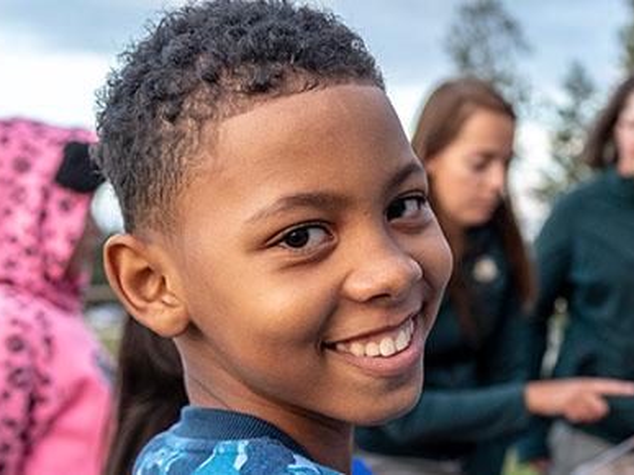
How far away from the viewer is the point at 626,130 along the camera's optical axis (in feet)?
11.5

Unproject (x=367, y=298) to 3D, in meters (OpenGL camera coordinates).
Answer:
(0.05, -0.06, -1.06)

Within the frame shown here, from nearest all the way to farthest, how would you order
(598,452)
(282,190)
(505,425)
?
(282,190), (505,425), (598,452)

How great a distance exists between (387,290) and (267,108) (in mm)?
200

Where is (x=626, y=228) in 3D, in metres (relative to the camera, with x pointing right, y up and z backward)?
(0.94, 0.03, -3.45)

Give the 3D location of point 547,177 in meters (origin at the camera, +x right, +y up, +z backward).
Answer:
(5.27, 1.36, -25.93)

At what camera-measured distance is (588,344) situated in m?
3.43

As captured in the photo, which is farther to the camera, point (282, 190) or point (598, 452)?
point (598, 452)

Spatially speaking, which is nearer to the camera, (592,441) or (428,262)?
(428,262)

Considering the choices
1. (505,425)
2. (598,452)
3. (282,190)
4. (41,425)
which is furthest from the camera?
(598,452)

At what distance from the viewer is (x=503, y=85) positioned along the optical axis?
84.8 ft

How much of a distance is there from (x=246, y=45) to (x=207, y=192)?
0.48ft

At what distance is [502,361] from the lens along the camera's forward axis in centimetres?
295

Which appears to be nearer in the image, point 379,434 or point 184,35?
point 184,35

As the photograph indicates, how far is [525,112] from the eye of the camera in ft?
85.0

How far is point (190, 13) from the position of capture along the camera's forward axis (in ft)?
3.87

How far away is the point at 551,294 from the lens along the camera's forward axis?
11.5ft

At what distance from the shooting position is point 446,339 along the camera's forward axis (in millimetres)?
2768

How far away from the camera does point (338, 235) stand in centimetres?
106

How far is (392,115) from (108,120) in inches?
11.6

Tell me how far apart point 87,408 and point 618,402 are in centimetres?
168

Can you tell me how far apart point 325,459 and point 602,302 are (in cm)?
237

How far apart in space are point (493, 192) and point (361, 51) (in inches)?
65.3
